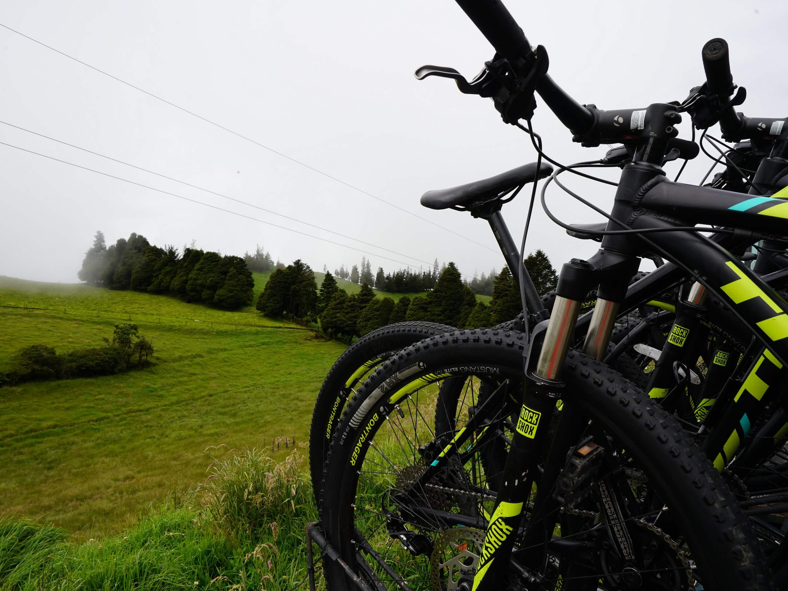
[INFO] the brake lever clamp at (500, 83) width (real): 2.8 inches
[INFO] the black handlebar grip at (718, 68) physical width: 1.4 inches
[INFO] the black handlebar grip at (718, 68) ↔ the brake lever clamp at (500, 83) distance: 14.6 inches
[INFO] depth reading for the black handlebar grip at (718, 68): 25.6 inches
